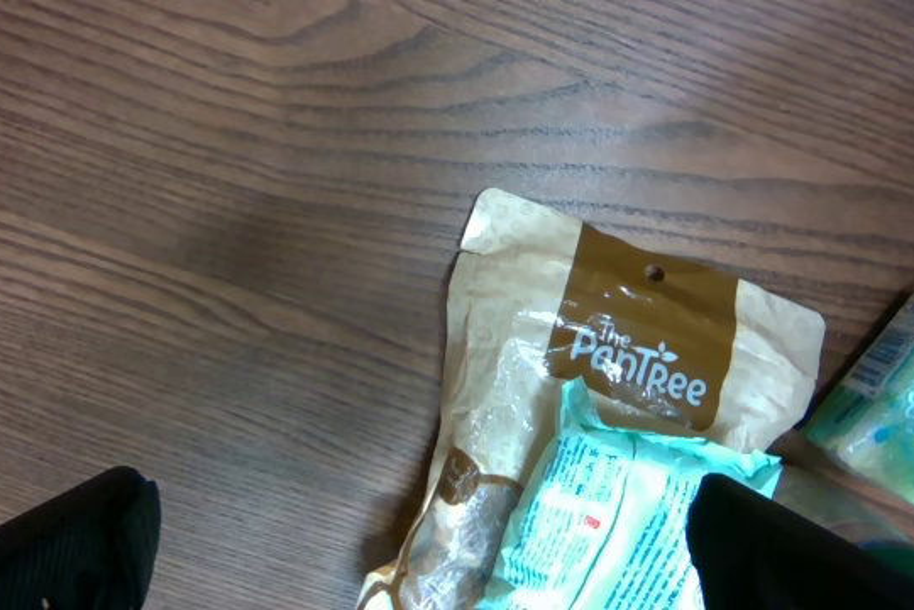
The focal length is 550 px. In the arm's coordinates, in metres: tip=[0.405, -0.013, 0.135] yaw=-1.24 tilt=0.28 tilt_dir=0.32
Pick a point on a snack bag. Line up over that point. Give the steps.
Snack bag: at (593, 553)
Spot straight below the gripper: (411, 329)
Offset right in the image ≈ 0.066 m
Offset up in the image ≈ -0.071 m
Image right, in the arm's axes = (cos(yaw), sin(yaw)) = (cos(-1.24), sin(-1.24)) = (0.325, -0.946)
Image up, in the arm's axes = (-sin(yaw), cos(yaw)) = (0.946, 0.325)
Move = offset right * image right + offset up * image up = 0.066 * (0.325, -0.946) + (-0.071) * (0.946, 0.325) = (-0.046, -0.086) m
Target = tip + move = (0.405, -0.013) + (-0.046, -0.086) = (0.359, -0.099) m
Length of the move = sqrt((-0.046)^2 + (-0.086)^2) = 0.098 m
Lined up before moving (within 0.02 m)? 0.098 >= 0.02, so no
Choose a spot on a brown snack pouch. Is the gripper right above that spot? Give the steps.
Brown snack pouch: at (691, 349)
Spot straight below the gripper: (411, 329)
Offset right in the image ≈ 0.107 m
Offset up in the image ≈ -0.002 m
Image right, in the arm's axes = (cos(yaw), sin(yaw)) = (cos(-1.24), sin(-1.24)) = (0.325, -0.946)
Image up, in the arm's axes = (-sin(yaw), cos(yaw)) = (0.946, 0.325)
Move = offset right * image right + offset up * image up = 0.107 * (0.325, -0.946) + (-0.002) * (0.946, 0.325) = (0.033, -0.102) m
Target = tip + move = (0.405, -0.013) + (0.033, -0.102) = (0.438, -0.115) m
Length of the move = sqrt(0.033^2 + (-0.102)^2) = 0.107 m
Lined up (within 0.02 m)? 0.107 >= 0.02, so no
